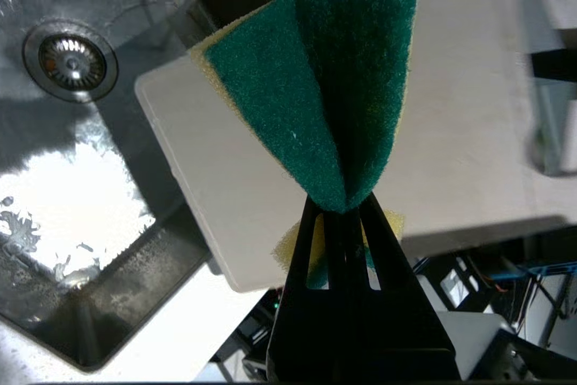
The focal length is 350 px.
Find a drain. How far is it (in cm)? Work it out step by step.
Position in the image: (69, 56)
Edge pixels: (55, 96), (85, 26)
Apparent span = √((85 - 55)² + (96 - 26)²) = 76 px
Physical span ≈ 11.5 cm
Distance = focal length · physical span / apparent span = 350 · 11.5 / 76 = 53.0 cm
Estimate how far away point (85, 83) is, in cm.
52.7
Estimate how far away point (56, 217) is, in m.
0.51
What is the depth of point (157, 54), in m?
0.58
